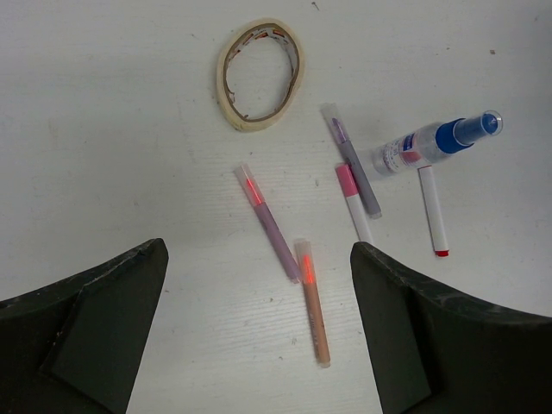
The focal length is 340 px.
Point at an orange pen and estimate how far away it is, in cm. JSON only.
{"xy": [302, 246], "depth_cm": 32.0}
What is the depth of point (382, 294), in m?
0.11
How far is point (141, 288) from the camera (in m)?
0.12
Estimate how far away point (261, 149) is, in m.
0.32
